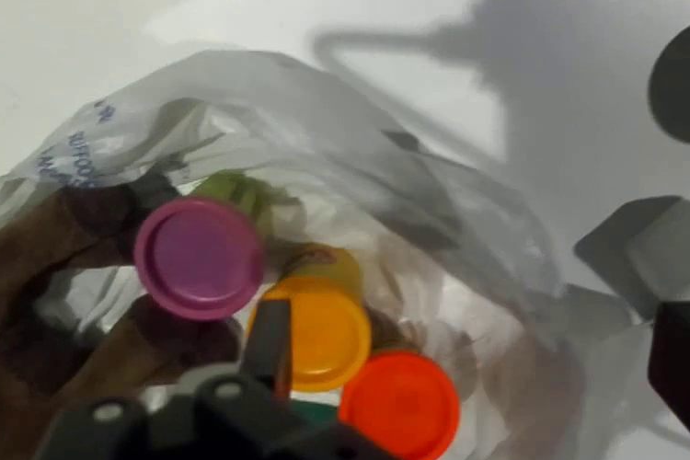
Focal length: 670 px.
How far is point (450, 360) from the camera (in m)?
0.324
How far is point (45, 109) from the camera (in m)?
0.299
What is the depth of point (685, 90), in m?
0.277
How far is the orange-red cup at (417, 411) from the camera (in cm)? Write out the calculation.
Actual size ~ 4.8 cm
Edges: (358, 372), (454, 436)
Size in the image = sqrt((454 - 358)**2 + (436 - 372)**2) = 115 px
Depth = focal length * actual size / size in the image = 670 * 4.8 / 115 = 28.0 cm
